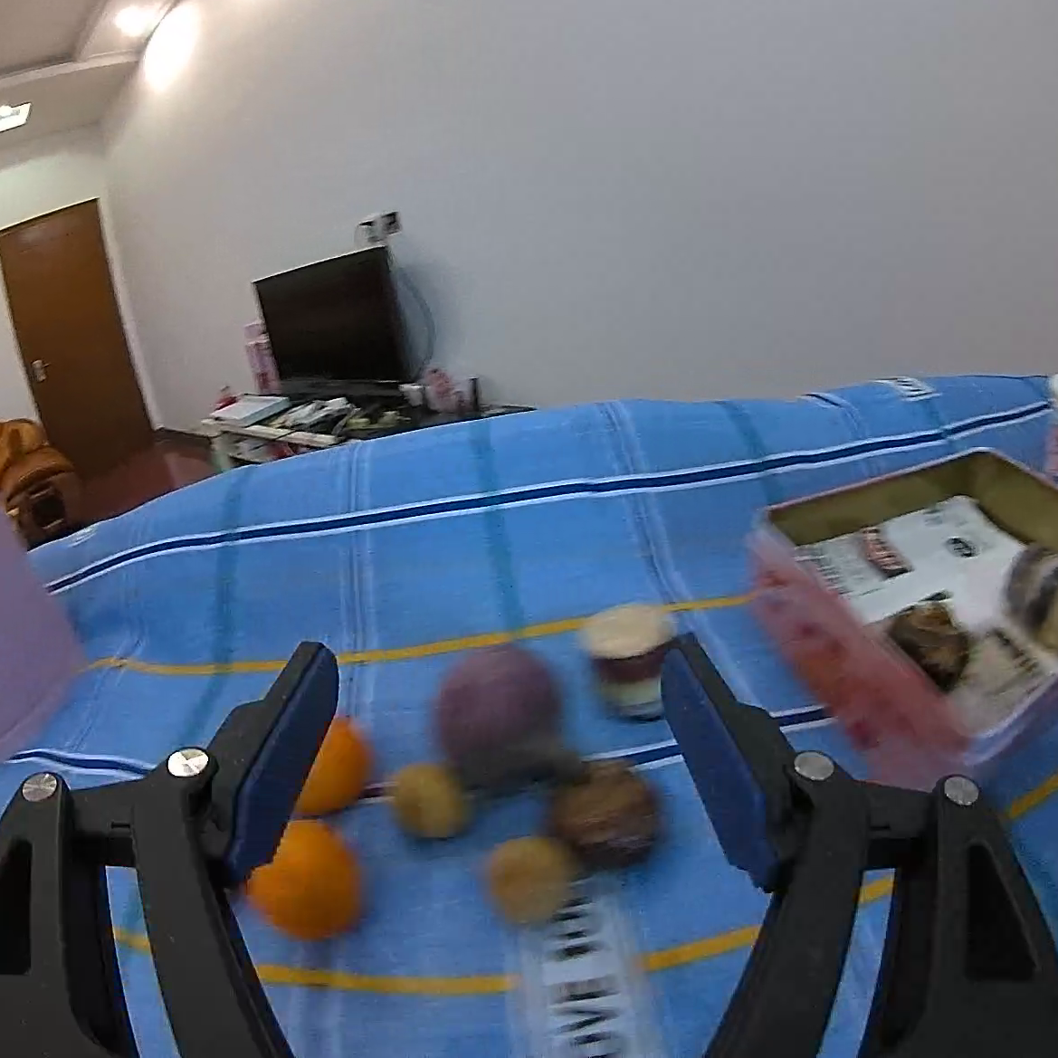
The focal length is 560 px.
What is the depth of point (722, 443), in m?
0.30
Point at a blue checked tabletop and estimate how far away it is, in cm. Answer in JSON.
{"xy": [401, 552], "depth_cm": 29.3}
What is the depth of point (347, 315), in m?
1.75
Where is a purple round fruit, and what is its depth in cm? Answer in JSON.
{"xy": [496, 710], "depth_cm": 16.5}
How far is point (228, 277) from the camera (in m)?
2.38
